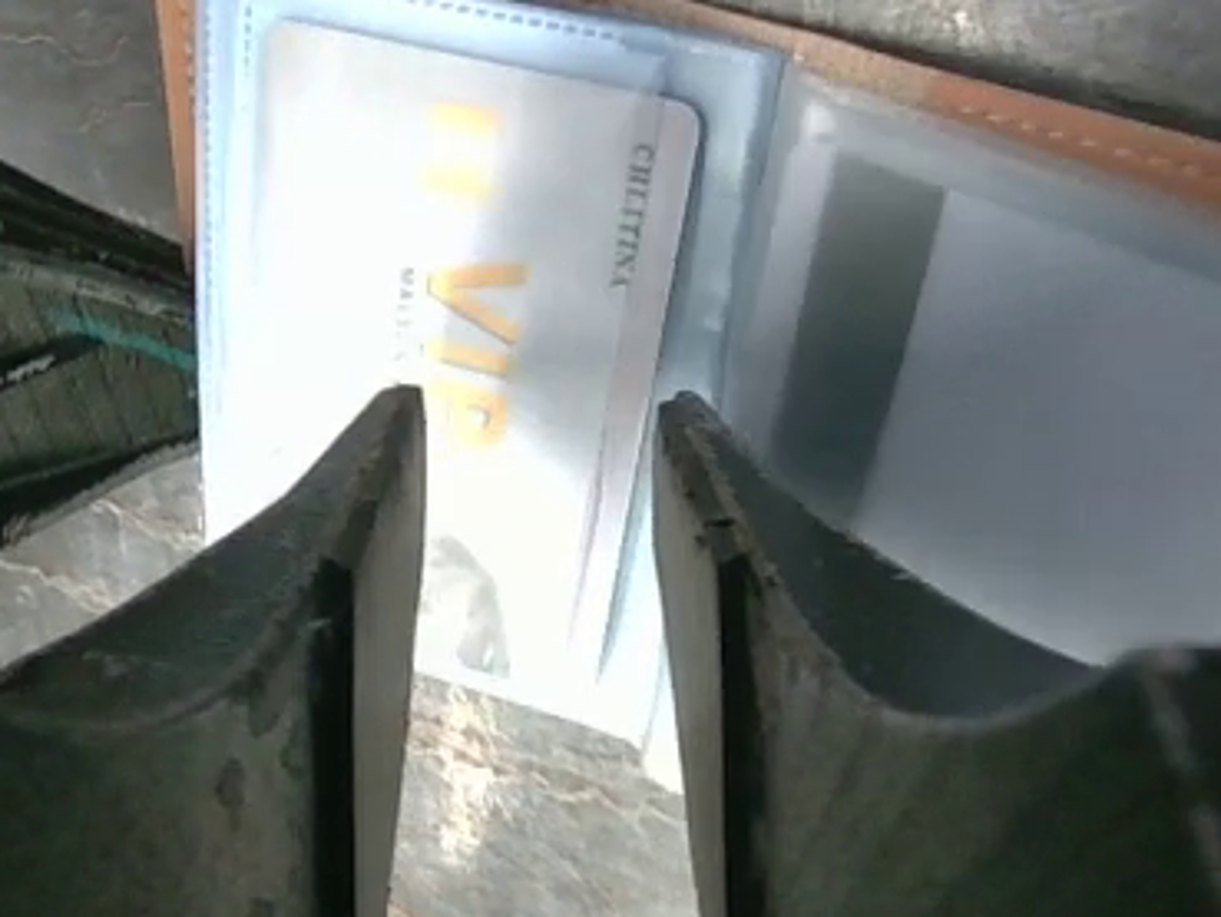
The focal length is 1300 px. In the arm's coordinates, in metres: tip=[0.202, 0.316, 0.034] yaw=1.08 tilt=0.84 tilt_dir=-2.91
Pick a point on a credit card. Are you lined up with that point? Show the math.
Credit card: at (461, 233)
Where the gripper would land, going straight down: (595, 389)
Error right in the picture ≈ -0.017 m
Error up in the picture ≈ 0.018 m
Picture right, in the arm's axes = (cos(yaw), sin(yaw)) = (cos(1.08), sin(1.08)) = (0.471, 0.882)
Picture up, in the arm's axes = (-sin(yaw), cos(yaw)) = (-0.882, 0.471)
Move = error right × picture right + error up × picture up = -0.017 × (0.471, 0.882) + 0.018 × (-0.882, 0.471) = (-0.024, -0.007) m
New position = tip + move = (0.202, 0.316) + (-0.024, -0.007) = (0.178, 0.309) m
Distance to move = √((-0.024)² + (-0.007)²) = 0.025 m
Lined up (within 0.02 m)? 0.025 ≥ 0.02, so no
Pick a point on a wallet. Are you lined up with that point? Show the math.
Wallet: at (1077, 266)
Where the gripper would land, going straight down: (595, 389)
Error right in the picture ≈ 0.052 m
Error up in the picture ≈ 0.021 m
Picture right, in the arm's axes = (cos(yaw), sin(yaw)) = (cos(1.08), sin(1.08)) = (0.471, 0.882)
Picture up, in the arm's axes = (-sin(yaw), cos(yaw)) = (-0.882, 0.471)
Move = error right × picture right + error up × picture up = 0.052 × (0.471, 0.882) + 0.021 × (-0.882, 0.471) = (0.006, 0.056) m
New position = tip + move = (0.202, 0.316) + (0.006, 0.056) = (0.208, 0.372) m
Distance to move = √(0.006² + 0.056²) = 0.056 m
Lined up (within 0.02 m)? 0.056 ≥ 0.02, so no
